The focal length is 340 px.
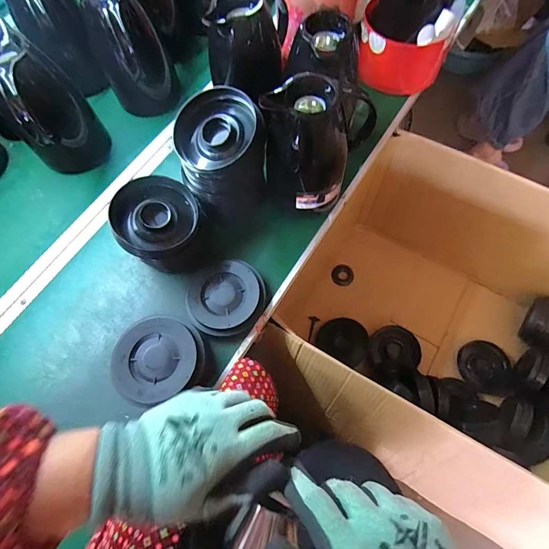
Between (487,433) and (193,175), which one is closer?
(193,175)

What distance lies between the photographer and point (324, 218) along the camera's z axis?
59.3cm

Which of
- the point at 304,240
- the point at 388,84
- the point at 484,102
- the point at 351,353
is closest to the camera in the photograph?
the point at 304,240

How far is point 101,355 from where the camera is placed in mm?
529

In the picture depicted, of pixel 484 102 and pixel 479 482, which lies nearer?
pixel 479 482

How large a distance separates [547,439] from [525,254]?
0.419 m

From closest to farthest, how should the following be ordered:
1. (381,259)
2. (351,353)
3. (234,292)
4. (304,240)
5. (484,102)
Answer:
(234,292) < (304,240) < (351,353) < (381,259) < (484,102)

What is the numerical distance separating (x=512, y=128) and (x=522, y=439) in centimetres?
108.3

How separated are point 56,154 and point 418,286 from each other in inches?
35.17

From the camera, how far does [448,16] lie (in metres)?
0.581

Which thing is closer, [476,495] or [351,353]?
[476,495]

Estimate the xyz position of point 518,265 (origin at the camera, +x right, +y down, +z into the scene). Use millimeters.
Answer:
(620, -23, 867)

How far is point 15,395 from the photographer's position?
50.1 centimetres

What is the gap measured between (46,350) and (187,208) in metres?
0.303

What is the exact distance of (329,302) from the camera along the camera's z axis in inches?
37.43

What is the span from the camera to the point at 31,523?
0.211m

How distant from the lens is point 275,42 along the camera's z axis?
0.560 meters

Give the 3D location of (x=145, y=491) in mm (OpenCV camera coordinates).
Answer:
(-87, 146, 232)

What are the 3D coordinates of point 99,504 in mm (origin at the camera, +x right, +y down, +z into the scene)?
(-114, 150, 224)

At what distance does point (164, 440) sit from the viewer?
9.75 inches

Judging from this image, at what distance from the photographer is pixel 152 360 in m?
0.459

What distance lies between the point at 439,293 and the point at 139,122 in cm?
84.2

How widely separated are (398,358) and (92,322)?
26.22 inches
